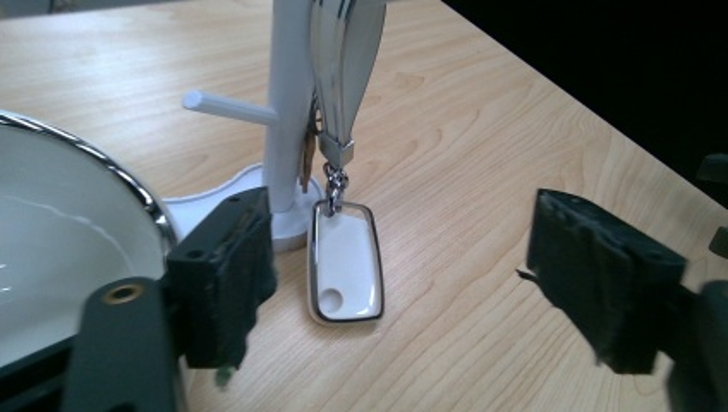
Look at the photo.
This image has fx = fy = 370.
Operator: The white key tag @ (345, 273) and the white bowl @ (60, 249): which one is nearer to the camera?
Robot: the white bowl
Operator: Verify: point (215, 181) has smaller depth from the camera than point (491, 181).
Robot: yes
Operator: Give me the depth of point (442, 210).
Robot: 0.273 metres
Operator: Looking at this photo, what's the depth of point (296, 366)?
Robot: 0.182 metres
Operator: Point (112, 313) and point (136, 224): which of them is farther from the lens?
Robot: point (136, 224)
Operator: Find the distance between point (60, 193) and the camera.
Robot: 0.121 metres
